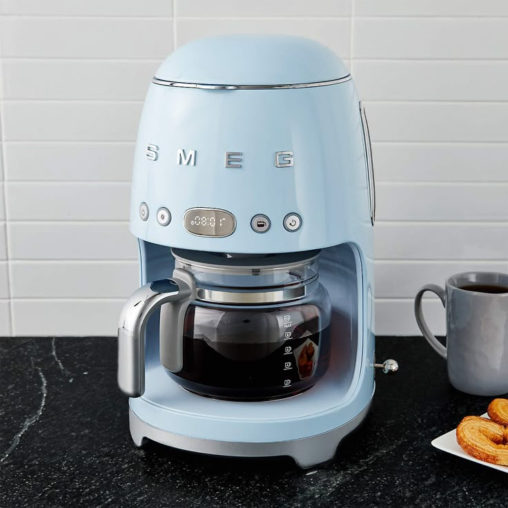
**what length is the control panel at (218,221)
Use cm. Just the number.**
13.1

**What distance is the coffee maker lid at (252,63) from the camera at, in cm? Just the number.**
92.9

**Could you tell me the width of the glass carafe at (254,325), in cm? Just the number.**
15.9

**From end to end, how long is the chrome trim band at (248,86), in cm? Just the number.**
16.5

